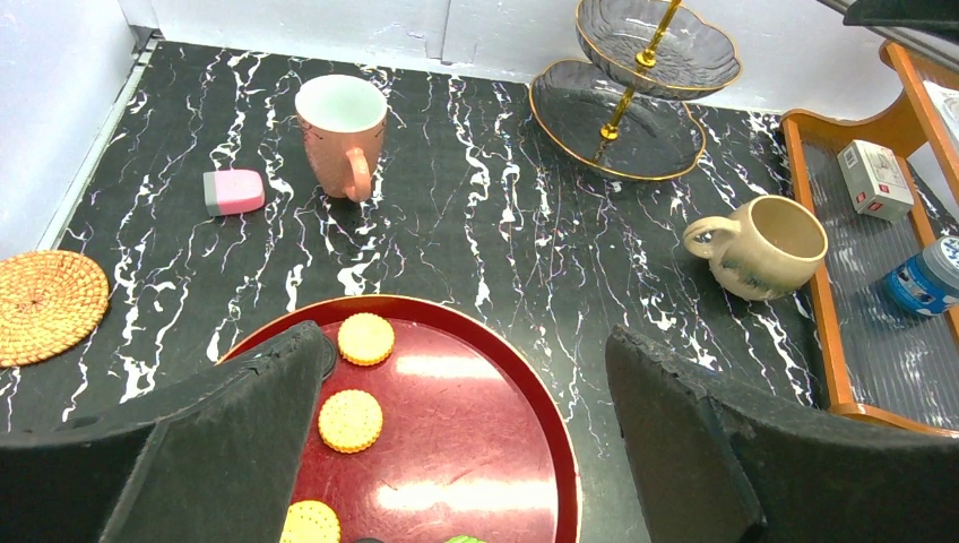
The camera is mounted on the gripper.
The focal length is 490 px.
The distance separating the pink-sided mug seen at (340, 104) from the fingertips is 36.8 cm.
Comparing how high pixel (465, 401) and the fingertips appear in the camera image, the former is lower.
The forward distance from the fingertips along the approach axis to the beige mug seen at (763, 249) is 23.9 cm.
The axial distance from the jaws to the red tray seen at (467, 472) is 4.4 cm.
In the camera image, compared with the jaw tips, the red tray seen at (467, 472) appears lower.
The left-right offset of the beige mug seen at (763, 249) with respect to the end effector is 28.7 cm to the right.
